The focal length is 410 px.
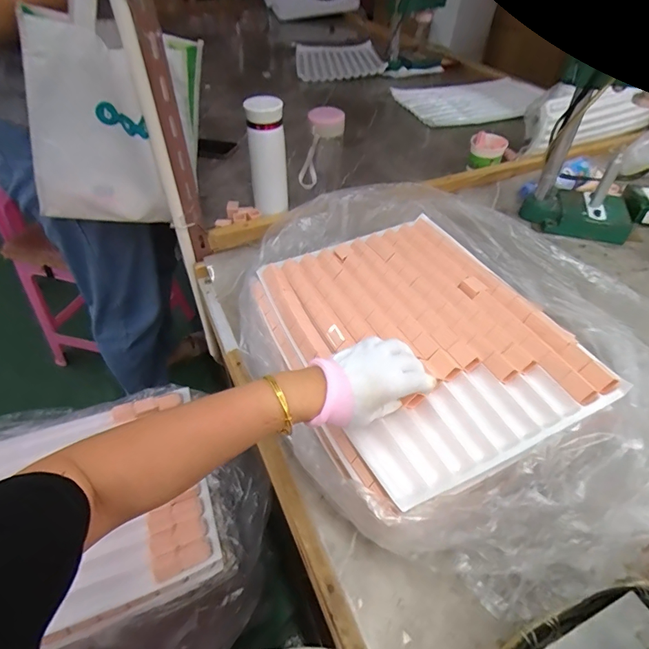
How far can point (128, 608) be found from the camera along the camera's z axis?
554 millimetres

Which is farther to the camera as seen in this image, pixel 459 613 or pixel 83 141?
pixel 83 141

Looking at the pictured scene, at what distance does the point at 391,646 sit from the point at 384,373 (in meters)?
0.252

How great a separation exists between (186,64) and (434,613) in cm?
73.6

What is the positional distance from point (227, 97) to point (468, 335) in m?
1.259

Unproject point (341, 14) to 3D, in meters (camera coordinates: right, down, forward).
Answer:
(0.088, -1.625, 2.170)

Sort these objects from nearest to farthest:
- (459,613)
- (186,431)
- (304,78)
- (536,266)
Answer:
(186,431) < (459,613) < (536,266) < (304,78)

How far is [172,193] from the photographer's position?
665 millimetres

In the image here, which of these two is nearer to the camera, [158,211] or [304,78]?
[158,211]

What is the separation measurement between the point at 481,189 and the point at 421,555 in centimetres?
77.6

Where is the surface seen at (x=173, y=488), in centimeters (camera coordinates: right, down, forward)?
(-13.0, 14.1, 35.5)

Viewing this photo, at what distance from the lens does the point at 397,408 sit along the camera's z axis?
0.444 metres

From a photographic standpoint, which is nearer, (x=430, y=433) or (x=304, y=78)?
(x=430, y=433)

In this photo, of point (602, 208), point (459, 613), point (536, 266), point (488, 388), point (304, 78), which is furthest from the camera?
point (304, 78)

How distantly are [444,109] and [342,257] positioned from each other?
0.897m

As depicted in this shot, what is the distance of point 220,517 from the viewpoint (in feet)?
2.103

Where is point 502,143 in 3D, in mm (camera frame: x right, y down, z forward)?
(402, -409, 938)

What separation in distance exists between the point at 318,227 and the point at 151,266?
442 millimetres

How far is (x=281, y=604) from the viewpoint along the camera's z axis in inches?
35.71

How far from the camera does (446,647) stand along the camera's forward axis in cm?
38.3

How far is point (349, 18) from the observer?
216.0 cm

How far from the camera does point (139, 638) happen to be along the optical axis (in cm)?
55.0

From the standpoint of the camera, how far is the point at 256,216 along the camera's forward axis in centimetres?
79.0
